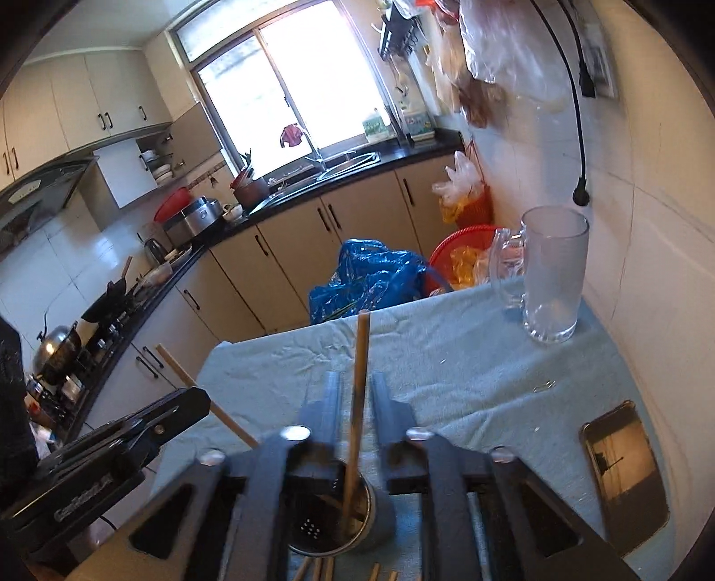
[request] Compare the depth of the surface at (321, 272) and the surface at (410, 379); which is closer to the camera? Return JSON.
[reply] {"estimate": "surface at (410, 379)"}
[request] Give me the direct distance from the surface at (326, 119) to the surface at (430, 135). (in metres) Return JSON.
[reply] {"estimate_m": 0.68}
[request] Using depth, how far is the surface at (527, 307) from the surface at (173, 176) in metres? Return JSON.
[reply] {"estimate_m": 2.24}
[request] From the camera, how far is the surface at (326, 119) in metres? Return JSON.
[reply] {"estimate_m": 1.46}
